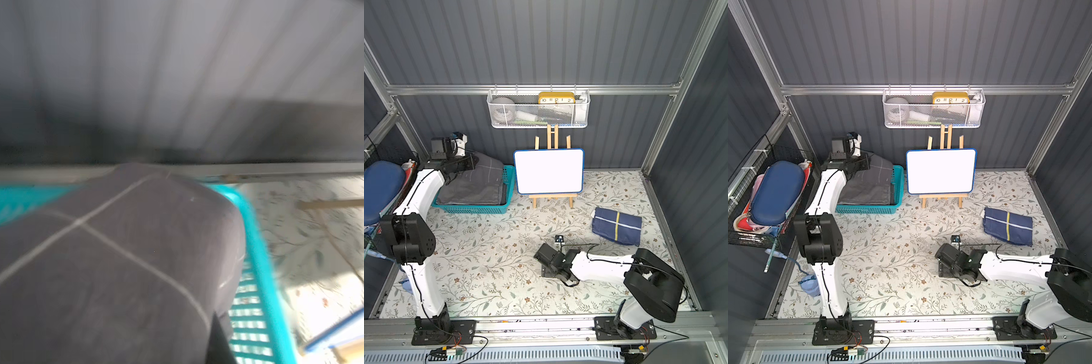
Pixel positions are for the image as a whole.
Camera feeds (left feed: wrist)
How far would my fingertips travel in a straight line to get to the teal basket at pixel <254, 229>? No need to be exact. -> 19 centimetres
